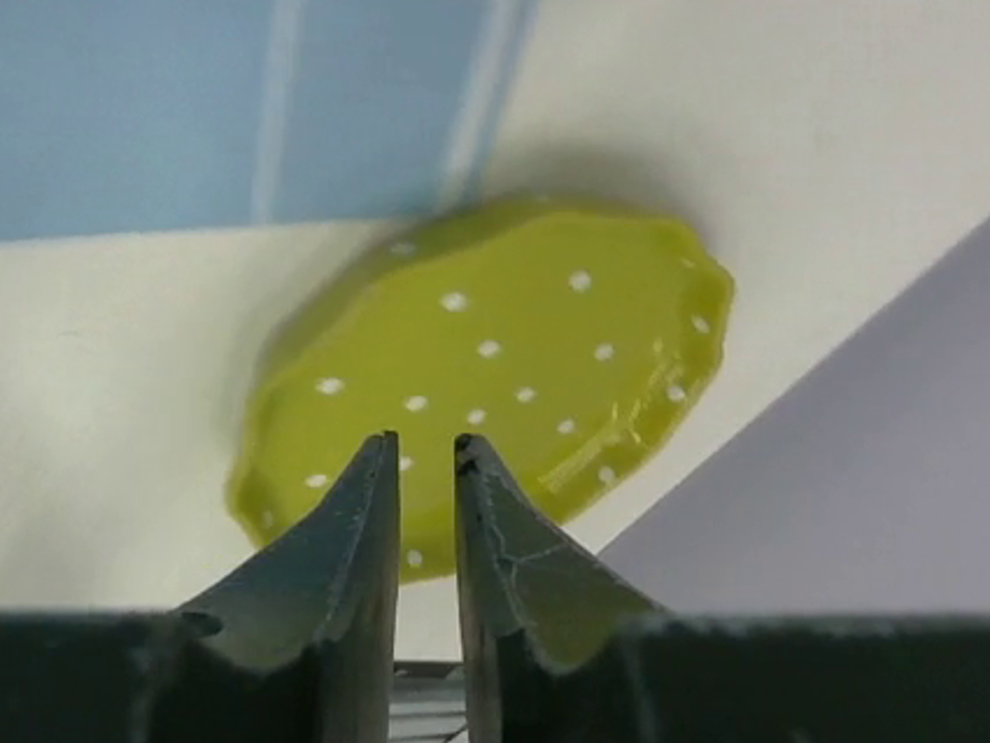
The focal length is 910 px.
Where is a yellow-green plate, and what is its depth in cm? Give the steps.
Pixel: (543, 327)
Opposite edges: (229, 492), (722, 270)
Apparent size = √((722 - 229)² + (492 - 270)²) = 541 px
Real size ≈ 18.2 cm
Depth = focal length · real size / apparent size = 910 · 18.2 / 541 = 30.6 cm
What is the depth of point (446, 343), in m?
0.30
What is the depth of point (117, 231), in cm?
23.2
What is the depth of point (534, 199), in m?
0.28
